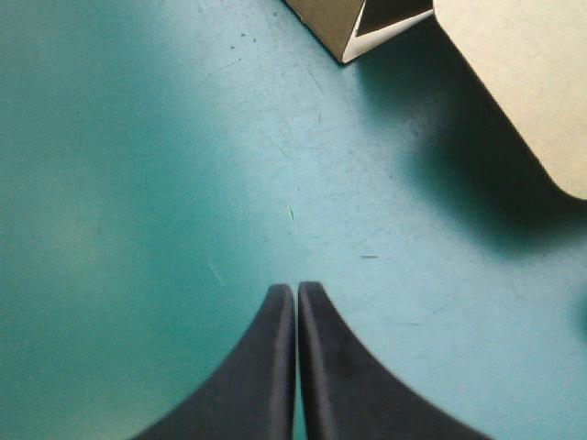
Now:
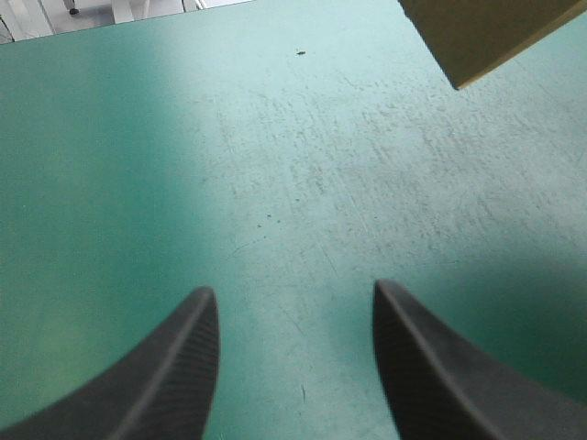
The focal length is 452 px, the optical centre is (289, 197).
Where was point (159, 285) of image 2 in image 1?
[123, 118]
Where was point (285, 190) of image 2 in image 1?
out of view
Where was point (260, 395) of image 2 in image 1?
[245, 221]
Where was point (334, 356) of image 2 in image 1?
[323, 177]
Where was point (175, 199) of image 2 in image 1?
[129, 20]
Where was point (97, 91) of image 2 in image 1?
out of view
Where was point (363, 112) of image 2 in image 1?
out of view
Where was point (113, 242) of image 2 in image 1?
[64, 75]
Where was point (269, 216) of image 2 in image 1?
[242, 33]
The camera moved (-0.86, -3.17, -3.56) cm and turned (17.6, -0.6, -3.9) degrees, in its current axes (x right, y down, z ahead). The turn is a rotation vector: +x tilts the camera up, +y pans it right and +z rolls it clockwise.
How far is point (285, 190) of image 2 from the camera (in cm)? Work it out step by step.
In image 1: out of view, so can't triangulate
Estimated depth ≈ 39.8 cm
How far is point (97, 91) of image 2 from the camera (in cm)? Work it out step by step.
In image 1: out of view, so can't triangulate
Estimated depth ≈ 51.8 cm
